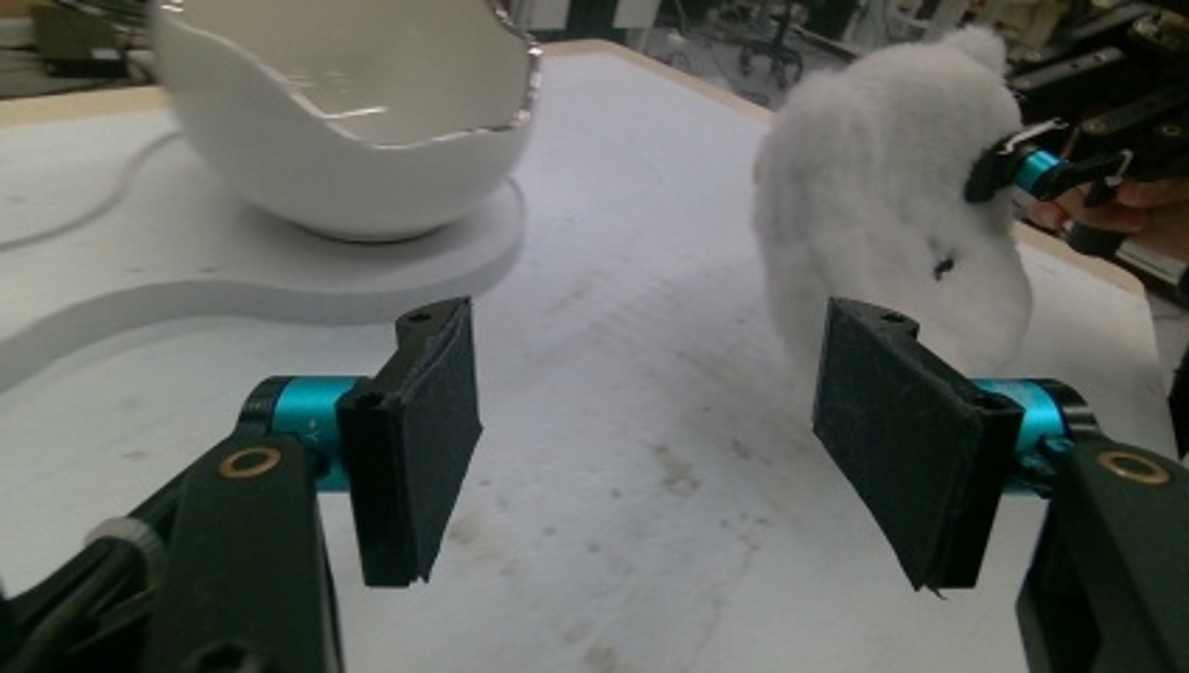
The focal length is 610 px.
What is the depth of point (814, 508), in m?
0.214
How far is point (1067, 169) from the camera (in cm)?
22.5
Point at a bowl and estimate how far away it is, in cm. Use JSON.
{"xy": [351, 102], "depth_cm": 27.3}
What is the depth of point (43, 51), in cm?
165.0
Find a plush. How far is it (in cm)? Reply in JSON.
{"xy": [873, 231], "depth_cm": 21.1}
